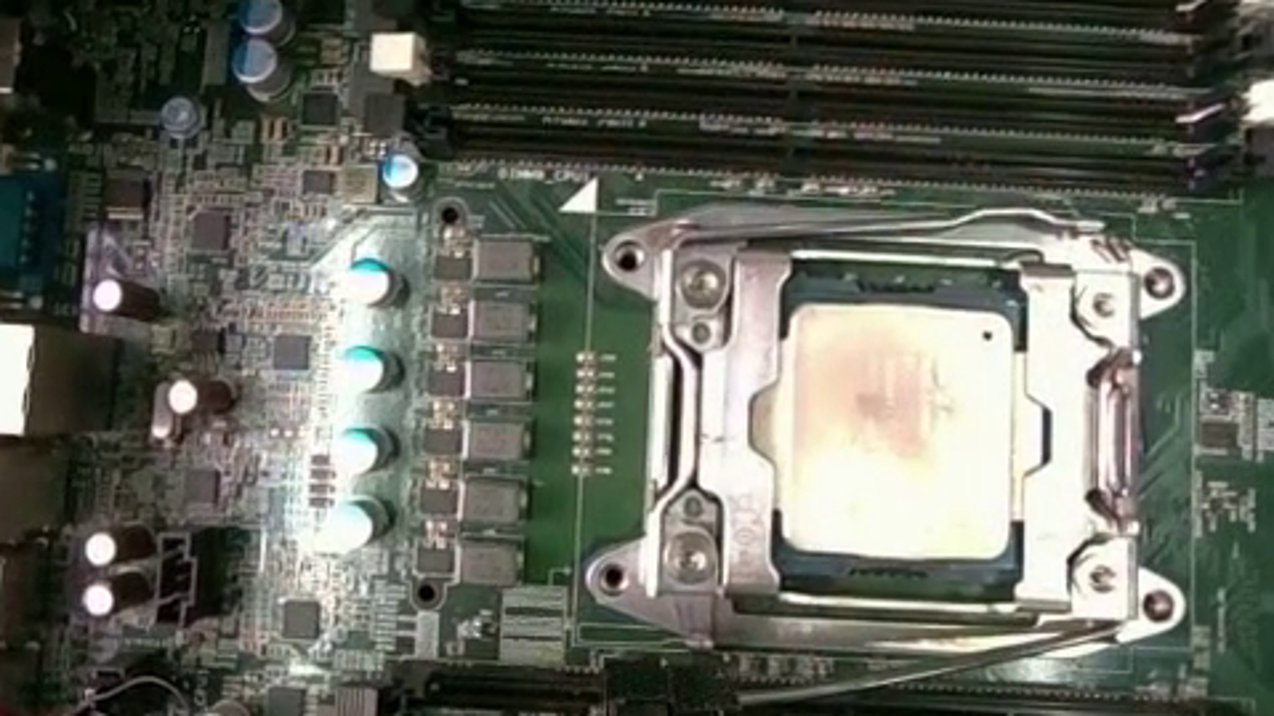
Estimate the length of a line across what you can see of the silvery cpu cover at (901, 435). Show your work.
Physical span: about 8.3 cm
Opposite edges: (649, 432), (1138, 438)
Apparent span = sqrt((1138 - 649)^2 + (438 - 432)^2) = 489 px
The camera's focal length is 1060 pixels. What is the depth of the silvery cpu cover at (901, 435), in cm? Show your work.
Depth = focal length * physical span / apparent span = 1060 * 8.3 / 489 = 18.0 cm
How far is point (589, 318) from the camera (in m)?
0.186
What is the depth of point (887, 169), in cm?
18.5
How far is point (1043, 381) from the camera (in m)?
0.178
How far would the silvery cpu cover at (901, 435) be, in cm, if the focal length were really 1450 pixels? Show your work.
Depth = focal length * physical span / apparent span = 1450 * 8.3 / 489 = 24.6 cm
